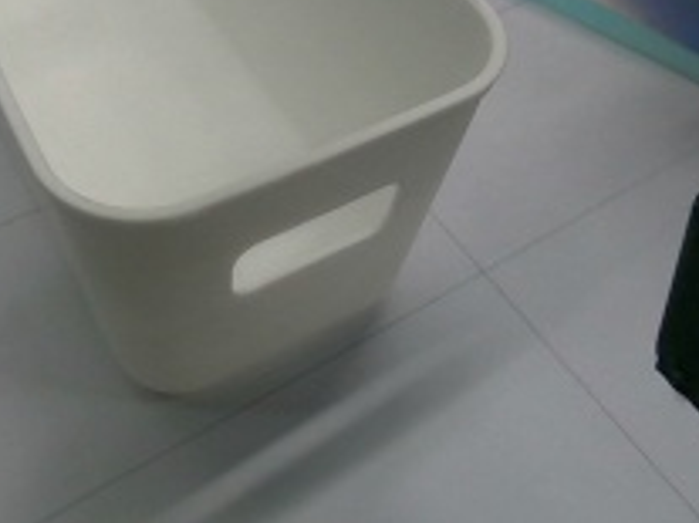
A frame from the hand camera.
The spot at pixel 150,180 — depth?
239 mm
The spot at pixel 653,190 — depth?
263 mm
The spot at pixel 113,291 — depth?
143 mm
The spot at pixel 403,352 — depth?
217 mm
